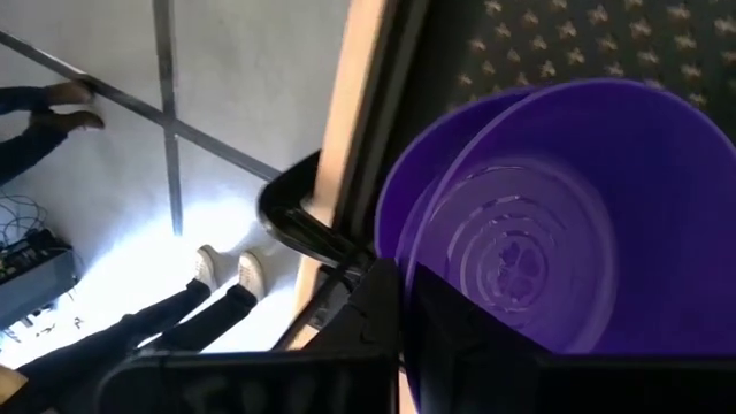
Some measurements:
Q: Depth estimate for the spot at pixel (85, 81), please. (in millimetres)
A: 1612 mm
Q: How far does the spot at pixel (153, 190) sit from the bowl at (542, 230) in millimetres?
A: 1977 mm
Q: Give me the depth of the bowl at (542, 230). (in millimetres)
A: 146 mm
